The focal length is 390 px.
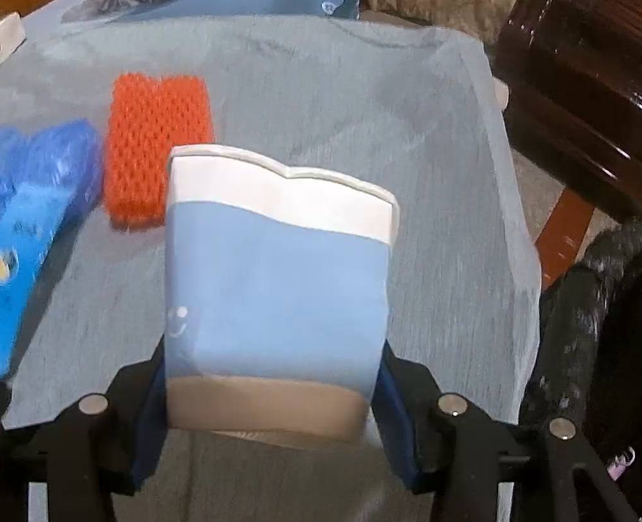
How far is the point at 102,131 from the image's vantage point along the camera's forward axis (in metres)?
0.247

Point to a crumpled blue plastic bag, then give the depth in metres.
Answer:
(11,180), 0.166 metres

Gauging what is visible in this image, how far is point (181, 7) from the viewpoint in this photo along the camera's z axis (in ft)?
1.468

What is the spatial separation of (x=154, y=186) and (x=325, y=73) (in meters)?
0.179

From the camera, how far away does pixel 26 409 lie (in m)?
0.129

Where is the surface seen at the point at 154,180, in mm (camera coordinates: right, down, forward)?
(-86, -42, 188)

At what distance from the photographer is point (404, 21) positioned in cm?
175.6

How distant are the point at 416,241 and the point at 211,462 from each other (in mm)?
135

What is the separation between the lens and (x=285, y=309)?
9.2cm

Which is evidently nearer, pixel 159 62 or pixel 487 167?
pixel 487 167

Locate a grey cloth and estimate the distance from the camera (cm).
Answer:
[336, 85], 28.2 cm

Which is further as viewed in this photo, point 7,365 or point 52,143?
point 52,143

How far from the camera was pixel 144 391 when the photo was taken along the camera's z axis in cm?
7.9

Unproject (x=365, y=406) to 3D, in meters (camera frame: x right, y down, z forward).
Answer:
(0.012, 0.037, 0.096)

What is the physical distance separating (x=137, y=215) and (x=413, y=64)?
0.240m

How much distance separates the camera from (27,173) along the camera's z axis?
0.545 ft

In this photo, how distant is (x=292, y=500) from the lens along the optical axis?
12.3 centimetres

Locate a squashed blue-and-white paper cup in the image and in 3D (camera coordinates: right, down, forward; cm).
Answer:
(278, 289), at (-1.0, 0.7, 9.3)

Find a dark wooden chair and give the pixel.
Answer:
(623, 27)

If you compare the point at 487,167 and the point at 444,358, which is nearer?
the point at 444,358

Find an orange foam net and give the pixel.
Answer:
(158, 135)

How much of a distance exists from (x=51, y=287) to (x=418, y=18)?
2.190 metres
